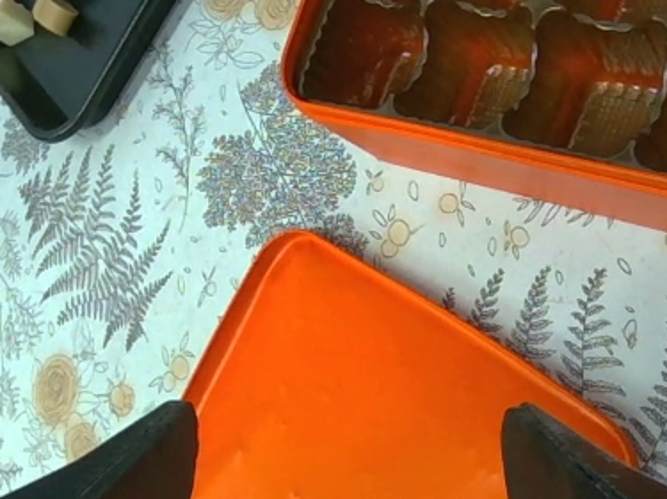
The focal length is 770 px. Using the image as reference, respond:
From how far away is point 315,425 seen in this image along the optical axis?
314mm

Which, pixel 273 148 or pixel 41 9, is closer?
pixel 273 148

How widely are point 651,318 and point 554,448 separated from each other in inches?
6.25

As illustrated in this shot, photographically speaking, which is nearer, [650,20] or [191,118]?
[650,20]

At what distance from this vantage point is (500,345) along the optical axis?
0.270 metres

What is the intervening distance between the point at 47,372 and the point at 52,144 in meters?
0.139

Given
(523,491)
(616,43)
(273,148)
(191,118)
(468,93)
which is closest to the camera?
(523,491)

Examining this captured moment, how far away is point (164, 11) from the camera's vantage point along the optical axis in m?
0.431

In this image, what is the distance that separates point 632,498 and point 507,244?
0.201m

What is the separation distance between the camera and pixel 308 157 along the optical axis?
354mm

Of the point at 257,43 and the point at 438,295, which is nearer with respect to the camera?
the point at 438,295

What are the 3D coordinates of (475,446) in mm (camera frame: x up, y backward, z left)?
(-72, -272, -52)

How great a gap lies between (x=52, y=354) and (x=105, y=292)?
54mm

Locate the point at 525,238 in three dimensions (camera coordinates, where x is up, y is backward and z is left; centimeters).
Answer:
(0.3, -28.3, -7.1)

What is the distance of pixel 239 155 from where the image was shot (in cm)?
38.0

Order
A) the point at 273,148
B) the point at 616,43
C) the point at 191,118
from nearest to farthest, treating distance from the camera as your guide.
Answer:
1. the point at 616,43
2. the point at 273,148
3. the point at 191,118

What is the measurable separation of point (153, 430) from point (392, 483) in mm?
184

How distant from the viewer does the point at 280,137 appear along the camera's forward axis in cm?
36.6

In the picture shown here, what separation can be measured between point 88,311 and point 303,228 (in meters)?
0.150

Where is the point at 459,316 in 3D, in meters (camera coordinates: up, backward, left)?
(-0.025, -0.283, -0.047)

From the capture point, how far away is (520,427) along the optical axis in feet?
0.426

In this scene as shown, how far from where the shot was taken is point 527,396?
264 mm

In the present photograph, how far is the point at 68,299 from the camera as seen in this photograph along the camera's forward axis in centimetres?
43.6
